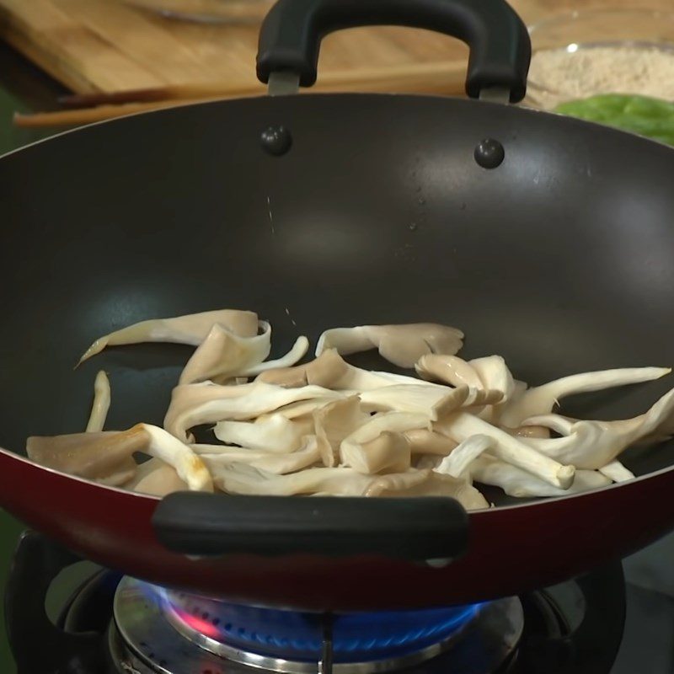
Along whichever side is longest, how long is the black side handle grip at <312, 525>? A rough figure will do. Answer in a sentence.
The length of the black side handle grip at <312, 525> is about 109 millimetres.
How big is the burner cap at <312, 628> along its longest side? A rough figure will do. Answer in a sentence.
Tip to tip, the burner cap at <312, 628> measures about 120 millimetres.
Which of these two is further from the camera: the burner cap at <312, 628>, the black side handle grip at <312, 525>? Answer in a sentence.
Between the burner cap at <312, 628> and the black side handle grip at <312, 525>, the one lying at greater depth is the burner cap.
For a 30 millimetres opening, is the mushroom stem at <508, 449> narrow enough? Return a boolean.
true
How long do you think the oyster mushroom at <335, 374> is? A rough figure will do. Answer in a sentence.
A ruler laid along the oyster mushroom at <335, 374> would read about 86 millimetres.
